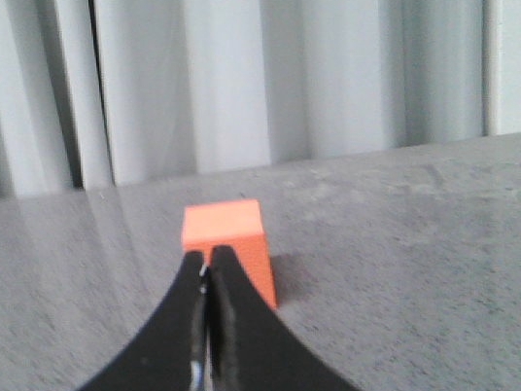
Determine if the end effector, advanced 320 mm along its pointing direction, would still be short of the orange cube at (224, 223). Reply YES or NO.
NO

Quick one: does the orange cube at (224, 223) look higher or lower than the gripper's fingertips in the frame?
higher

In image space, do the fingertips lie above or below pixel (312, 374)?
above

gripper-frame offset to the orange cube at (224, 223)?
right by 8 mm, down by 101 mm, forward by 213 mm

